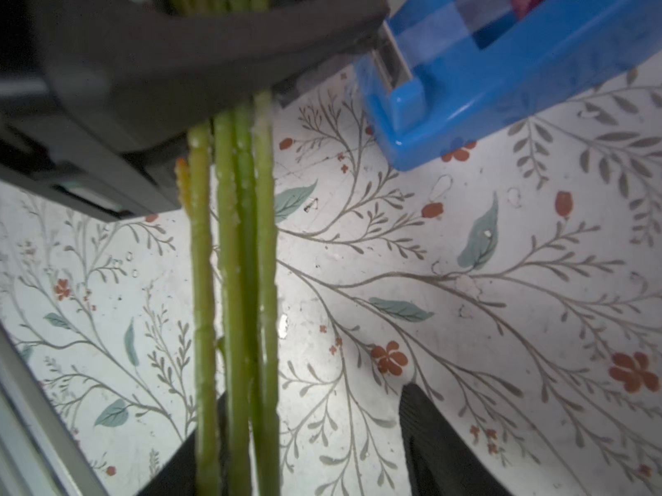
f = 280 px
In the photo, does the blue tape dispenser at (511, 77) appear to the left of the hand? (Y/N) N.
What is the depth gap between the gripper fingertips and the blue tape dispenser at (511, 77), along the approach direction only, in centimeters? 4.1 cm.
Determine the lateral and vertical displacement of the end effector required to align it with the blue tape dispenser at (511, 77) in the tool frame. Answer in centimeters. Right: 6.0 cm, up: 9.2 cm.
